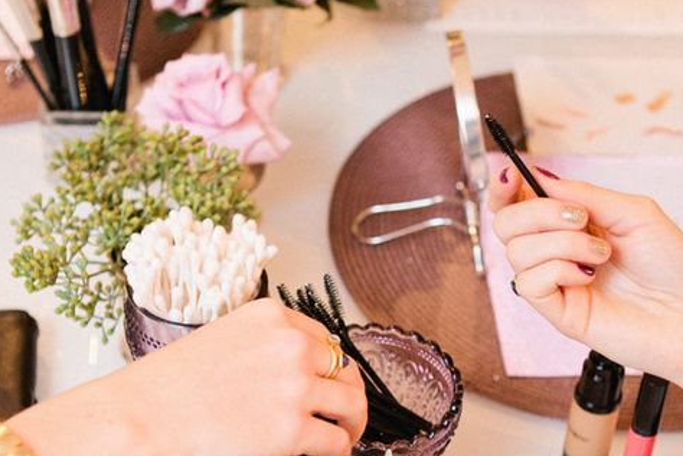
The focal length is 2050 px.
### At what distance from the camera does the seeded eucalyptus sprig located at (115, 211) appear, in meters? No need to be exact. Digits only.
1.06

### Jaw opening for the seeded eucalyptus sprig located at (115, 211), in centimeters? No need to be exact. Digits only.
12

